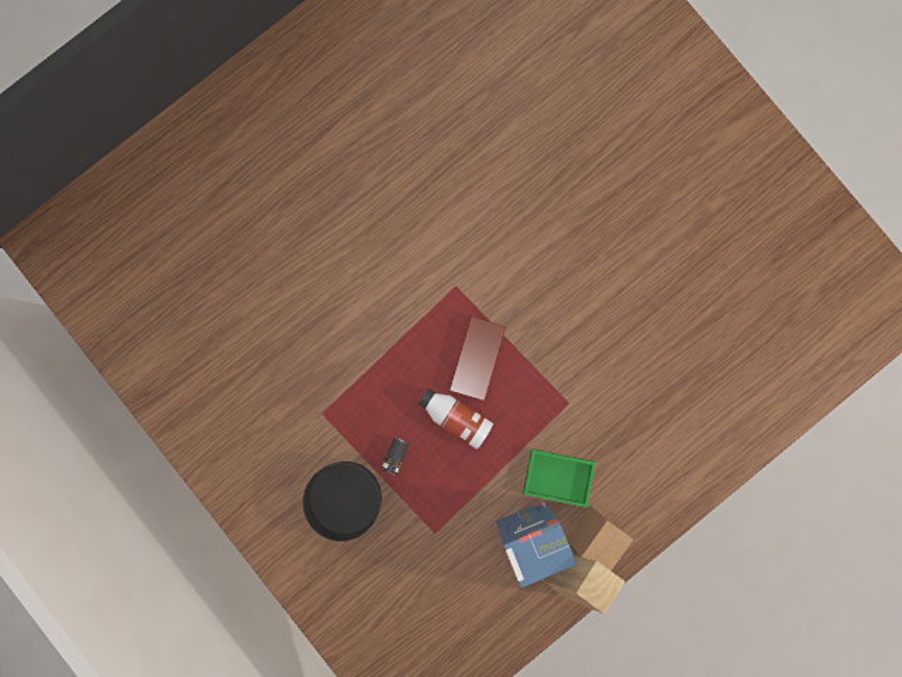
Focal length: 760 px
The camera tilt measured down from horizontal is 87 degrees.
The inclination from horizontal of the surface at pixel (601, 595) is 11 degrees.
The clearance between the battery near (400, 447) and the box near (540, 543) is 16.6 centimeters.
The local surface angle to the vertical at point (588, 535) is 1 degree.
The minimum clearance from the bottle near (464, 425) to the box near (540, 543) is 11.4 centimeters.
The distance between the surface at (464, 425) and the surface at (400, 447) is 10.3 centimeters.
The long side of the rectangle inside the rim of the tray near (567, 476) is 8.8 centimeters.
